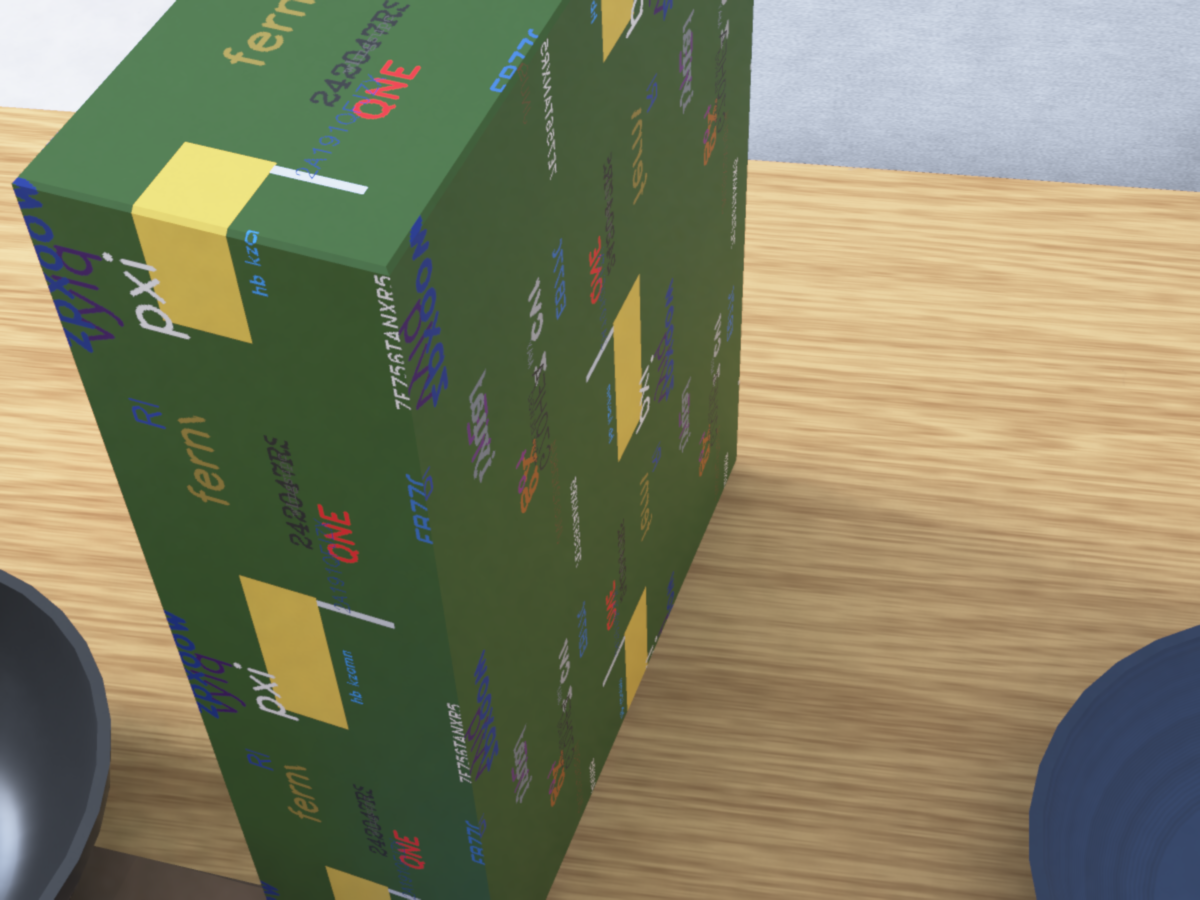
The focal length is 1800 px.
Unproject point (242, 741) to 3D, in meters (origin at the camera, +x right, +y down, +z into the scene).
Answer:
(-0.071, 0.058, 0.360)

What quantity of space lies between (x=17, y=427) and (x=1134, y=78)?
1.44 m

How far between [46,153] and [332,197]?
0.04m

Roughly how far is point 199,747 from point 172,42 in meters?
0.23

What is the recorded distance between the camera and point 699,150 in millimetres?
381

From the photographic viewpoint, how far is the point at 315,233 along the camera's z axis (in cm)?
24.6

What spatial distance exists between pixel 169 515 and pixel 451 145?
3.55 inches

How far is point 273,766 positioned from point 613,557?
3.43 inches

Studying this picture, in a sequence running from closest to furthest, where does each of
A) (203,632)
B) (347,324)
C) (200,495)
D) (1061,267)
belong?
1. (347,324)
2. (200,495)
3. (203,632)
4. (1061,267)

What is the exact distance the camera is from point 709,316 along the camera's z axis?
430mm

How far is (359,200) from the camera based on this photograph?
250 millimetres

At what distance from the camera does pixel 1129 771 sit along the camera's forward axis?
1.389ft

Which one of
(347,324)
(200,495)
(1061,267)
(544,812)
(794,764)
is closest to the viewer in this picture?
(347,324)

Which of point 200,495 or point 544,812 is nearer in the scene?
point 200,495

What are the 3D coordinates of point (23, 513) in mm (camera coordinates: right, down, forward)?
(-161, 18, 505)

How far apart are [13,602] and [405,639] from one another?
16.7 cm

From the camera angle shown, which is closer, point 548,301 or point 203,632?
point 548,301

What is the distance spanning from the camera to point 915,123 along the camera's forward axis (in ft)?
5.96

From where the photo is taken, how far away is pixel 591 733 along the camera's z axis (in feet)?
1.38

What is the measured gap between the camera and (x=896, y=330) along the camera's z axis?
0.54m

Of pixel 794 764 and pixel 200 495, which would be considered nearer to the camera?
pixel 200 495

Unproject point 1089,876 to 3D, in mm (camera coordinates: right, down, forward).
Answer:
(110, 96, 405)

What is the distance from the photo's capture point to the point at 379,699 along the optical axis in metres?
0.33
